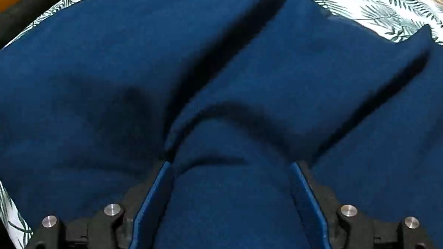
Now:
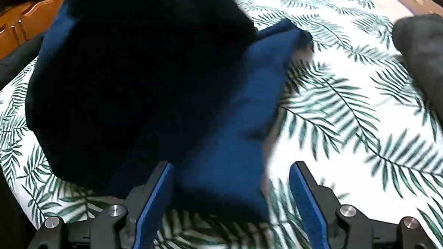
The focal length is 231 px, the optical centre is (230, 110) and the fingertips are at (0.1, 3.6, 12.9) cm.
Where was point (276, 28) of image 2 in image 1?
[424, 46]
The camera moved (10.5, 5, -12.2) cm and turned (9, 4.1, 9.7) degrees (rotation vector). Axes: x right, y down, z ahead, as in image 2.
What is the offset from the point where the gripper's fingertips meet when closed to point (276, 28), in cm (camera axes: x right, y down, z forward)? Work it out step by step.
Match in image 1: (424, 46)
Lens distortion: too large to triangulate
Estimated depth ≈ 30.6 cm
Right of the camera ≈ 6.6 cm
Down from the camera ≈ -11.5 cm
From the fingertips = (right, down, depth) - fingertips = (6.6, -11.5, 30.6) - (0.1, 3.6, 12.9) = (6.5, -15.1, 17.7) cm
Is that point where the fingertips would close? no
